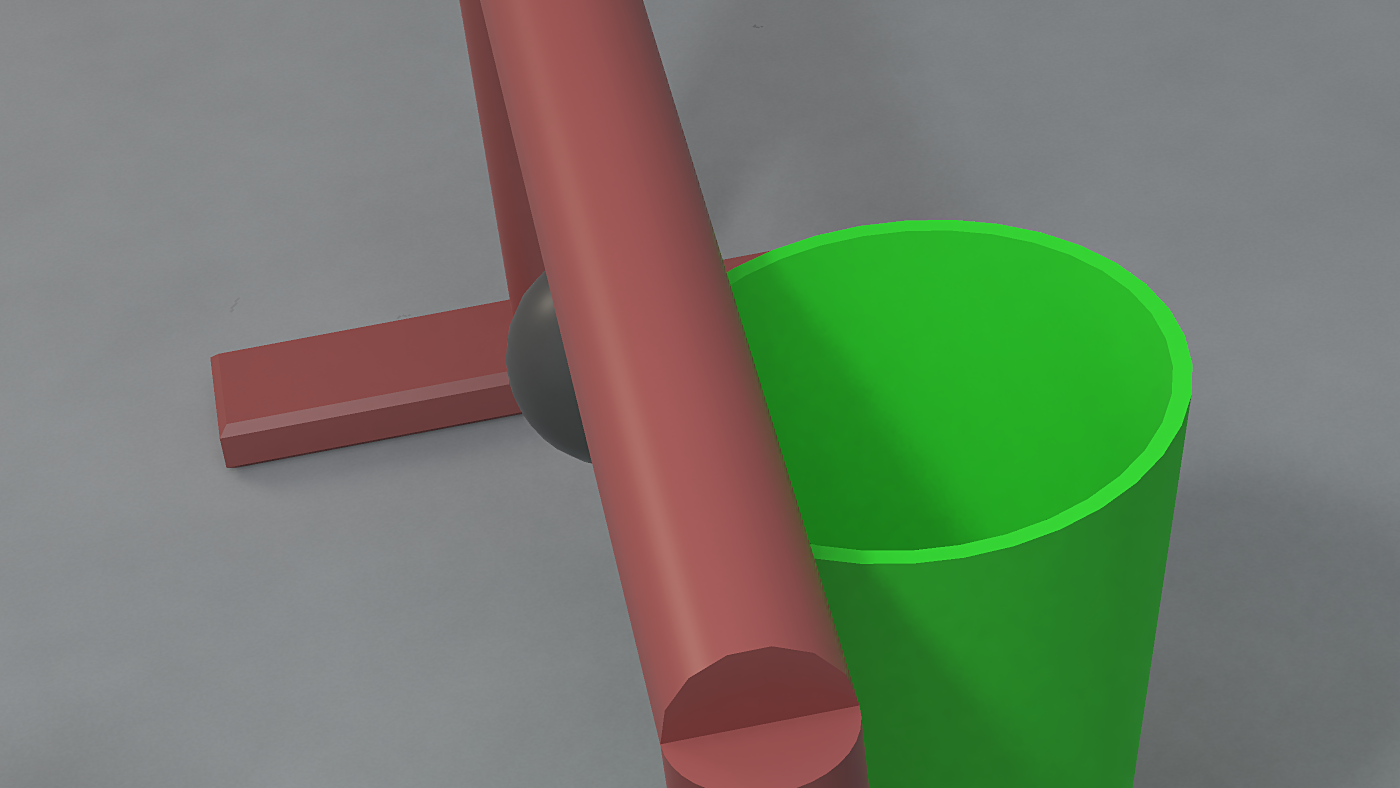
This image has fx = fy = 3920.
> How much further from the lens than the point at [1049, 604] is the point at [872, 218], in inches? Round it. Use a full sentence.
The depth of the point at [872, 218] minus the depth of the point at [1049, 604] comes out to 12 in.
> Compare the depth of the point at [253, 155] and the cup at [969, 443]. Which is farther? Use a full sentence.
Ranking the point at [253, 155] and the cup at [969, 443] by depth, the farther comes out as the point at [253, 155].
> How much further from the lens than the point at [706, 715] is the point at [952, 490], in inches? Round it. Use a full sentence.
The depth offset of the point at [952, 490] relative to the point at [706, 715] is 6 in.
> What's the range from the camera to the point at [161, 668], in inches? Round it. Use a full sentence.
The estimated depth of the point at [161, 668] from the camera is 31 in.
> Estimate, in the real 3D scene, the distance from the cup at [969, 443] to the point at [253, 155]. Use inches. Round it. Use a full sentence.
The real-world distance between the cup at [969, 443] and the point at [253, 155] is approximately 13 in.
